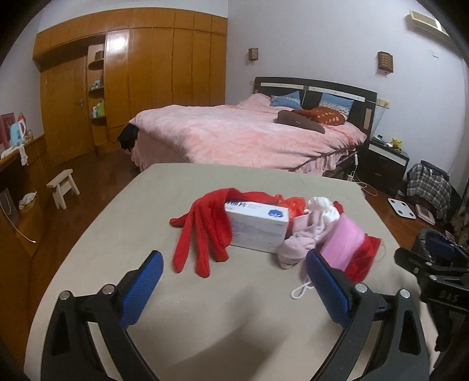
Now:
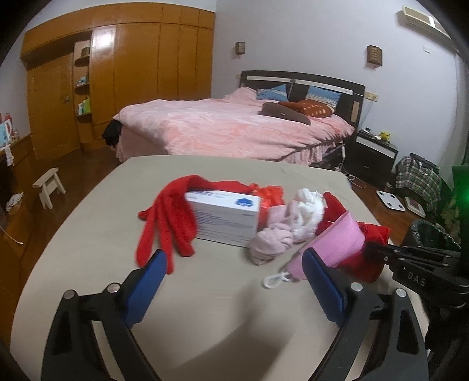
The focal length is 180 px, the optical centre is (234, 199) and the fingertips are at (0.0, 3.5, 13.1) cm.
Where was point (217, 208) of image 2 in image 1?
[251, 218]
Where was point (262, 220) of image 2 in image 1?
[289, 229]
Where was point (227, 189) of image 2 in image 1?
[256, 200]
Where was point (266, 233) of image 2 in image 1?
[291, 240]
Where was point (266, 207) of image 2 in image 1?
[292, 217]
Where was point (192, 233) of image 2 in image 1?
[227, 240]
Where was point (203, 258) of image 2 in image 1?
[235, 263]
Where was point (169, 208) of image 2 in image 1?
[207, 217]
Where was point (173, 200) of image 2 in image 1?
[211, 210]
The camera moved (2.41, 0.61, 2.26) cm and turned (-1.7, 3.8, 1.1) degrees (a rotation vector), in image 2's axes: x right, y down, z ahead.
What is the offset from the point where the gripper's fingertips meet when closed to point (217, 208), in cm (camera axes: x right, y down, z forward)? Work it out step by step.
Match in image 1: (251, 218)
Lens distortion: small
Without the rotation = (251, 218) rotated by (1.7, -3.8, -1.1) degrees = (239, 212)
Parallax in x = 239 − 217 = 22 px
Pixels from centre = 239 − 234 = 5 px
Depth = (focal length × move right − pixels from centre × move ahead) ÷ parallax = (180 × 2.41 − 5 × 2.26) ÷ 22 = (433.8 − 11.3) ÷ 22 = 422.5 ÷ 22 = 19.2 cm
Right of the camera = (x − centre x) × depth ÷ focal length = (217 − 234) × 19.2 ÷ 180 = -1.8 cm
Down from the camera = (y − centre y) × depth ÷ focal length = (208 − 199) × 19.2 ÷ 180 = 1.0 cm
From the fingertips = (right, down, depth) − fingertips = (-1.8, 1.0, 19.2) − (0.0, 3.5, 13.1) = (-1.8, -2.5, 6.1) cm
Would the fingertips close on that exact spot? no
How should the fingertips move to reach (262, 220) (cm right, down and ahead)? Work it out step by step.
Match in image 1: (289, 229)
Lens distortion: too large to triangulate
Estimated depth ≈ 21.0 cm
Right of the camera = (x − centre x) × depth ÷ focal length = (262 − 234) × 21.0 ÷ 180 = 3.3 cm
Down from the camera = (y − centre y) × depth ÷ focal length = (220 − 199) × 21.0 ÷ 180 = 2.5 cm
From the fingertips = (right, down, depth) − fingertips = (3.3, 2.5, 21.0) − (0.0, 3.5, 13.1) = (3.3, -1.0, 7.9) cm
Would the fingertips close on that exact spot? no
